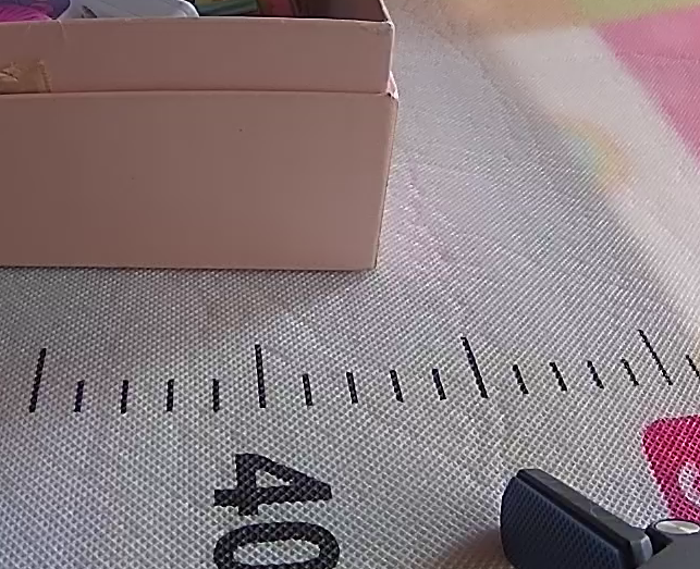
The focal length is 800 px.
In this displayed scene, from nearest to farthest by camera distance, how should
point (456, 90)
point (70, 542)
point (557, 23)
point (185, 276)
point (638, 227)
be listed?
point (70, 542) → point (185, 276) → point (638, 227) → point (456, 90) → point (557, 23)

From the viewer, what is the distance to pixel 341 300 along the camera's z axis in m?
0.202

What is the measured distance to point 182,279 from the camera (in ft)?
0.663

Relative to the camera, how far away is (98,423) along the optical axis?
0.535 feet

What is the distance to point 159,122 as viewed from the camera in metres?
0.177

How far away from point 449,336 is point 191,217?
2.71 inches

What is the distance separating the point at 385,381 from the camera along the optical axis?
18.2cm

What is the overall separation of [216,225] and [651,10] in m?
0.261

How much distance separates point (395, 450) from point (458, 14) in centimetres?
25.8

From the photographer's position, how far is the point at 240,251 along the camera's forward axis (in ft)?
0.662

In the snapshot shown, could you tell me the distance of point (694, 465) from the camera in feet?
0.553

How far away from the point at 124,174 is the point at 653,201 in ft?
0.551

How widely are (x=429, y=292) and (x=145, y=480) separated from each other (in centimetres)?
8.9

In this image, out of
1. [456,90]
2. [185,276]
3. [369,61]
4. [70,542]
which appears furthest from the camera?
[456,90]

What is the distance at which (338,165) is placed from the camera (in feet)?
0.621

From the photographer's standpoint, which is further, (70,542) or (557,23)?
(557,23)

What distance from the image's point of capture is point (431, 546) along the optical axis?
0.487 ft

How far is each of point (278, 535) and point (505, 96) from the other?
8.26 inches

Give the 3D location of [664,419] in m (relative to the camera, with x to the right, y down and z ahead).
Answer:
(0.075, 0.031, 0.180)

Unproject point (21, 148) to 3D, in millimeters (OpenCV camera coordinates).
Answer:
(-76, -32, 177)

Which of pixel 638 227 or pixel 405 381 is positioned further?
pixel 638 227

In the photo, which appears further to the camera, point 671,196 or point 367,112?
point 671,196

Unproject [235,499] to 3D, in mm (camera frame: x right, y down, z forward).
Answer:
(-22, 42, 153)
